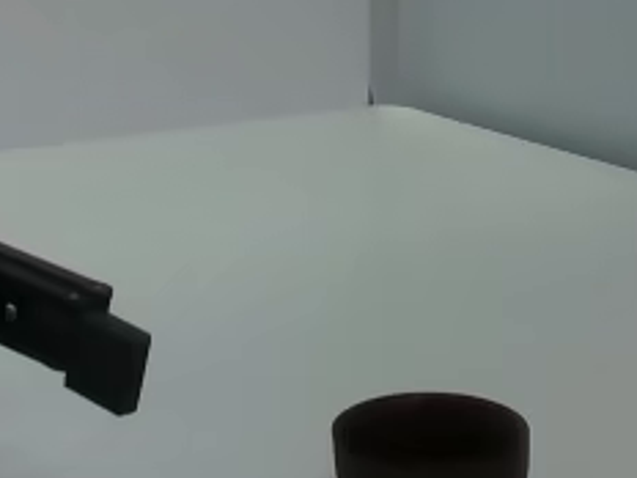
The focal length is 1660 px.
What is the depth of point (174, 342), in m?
0.590
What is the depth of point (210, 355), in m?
0.576
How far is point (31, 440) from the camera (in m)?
0.503
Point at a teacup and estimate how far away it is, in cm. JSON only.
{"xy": [432, 471], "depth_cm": 40.9}
